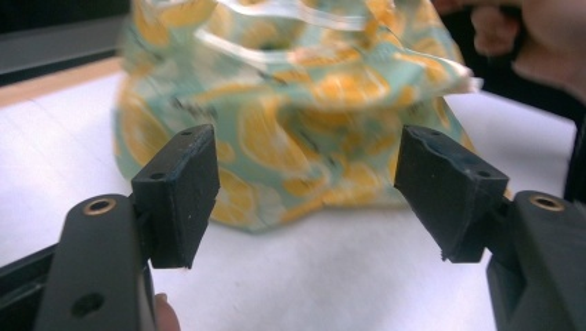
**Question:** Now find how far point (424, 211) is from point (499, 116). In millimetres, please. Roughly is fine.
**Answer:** I get 363 mm.

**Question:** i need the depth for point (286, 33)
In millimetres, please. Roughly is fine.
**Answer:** 188 mm.

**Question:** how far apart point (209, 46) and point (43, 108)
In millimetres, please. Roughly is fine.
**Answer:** About 260 mm apart.

